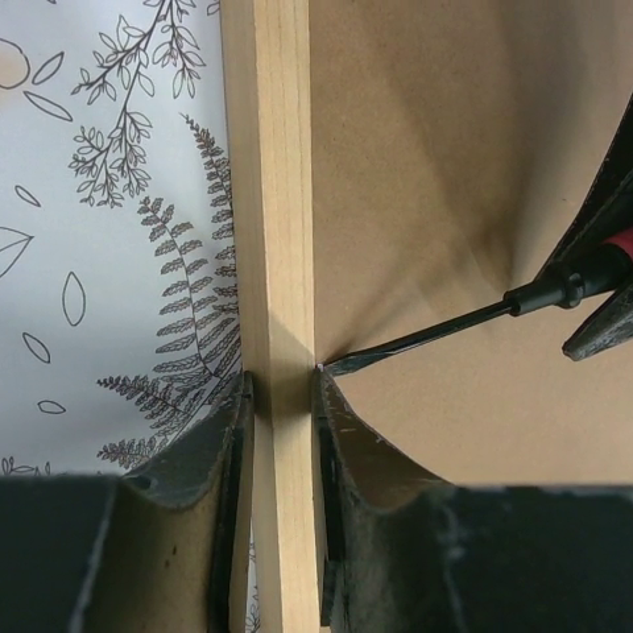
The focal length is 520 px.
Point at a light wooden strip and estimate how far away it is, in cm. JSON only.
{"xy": [265, 32], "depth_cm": 11.8}
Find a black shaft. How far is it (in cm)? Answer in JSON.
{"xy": [354, 361], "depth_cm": 16.7}
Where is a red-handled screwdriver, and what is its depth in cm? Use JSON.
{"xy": [600, 271], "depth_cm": 16.8}
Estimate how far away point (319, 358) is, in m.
0.161
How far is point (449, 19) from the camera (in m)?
0.159
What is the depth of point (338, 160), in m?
0.147
